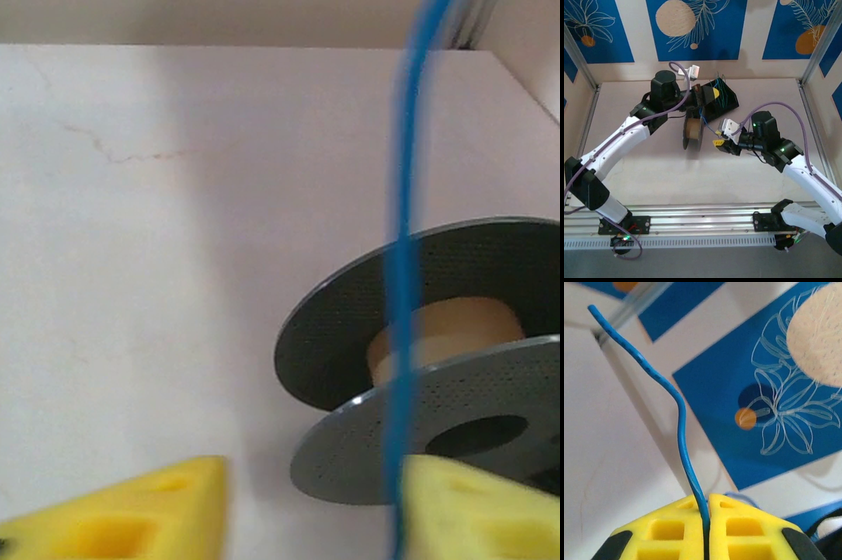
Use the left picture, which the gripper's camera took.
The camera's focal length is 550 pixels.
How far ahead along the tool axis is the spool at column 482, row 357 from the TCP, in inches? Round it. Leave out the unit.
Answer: 4
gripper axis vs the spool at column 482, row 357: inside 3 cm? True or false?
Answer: false
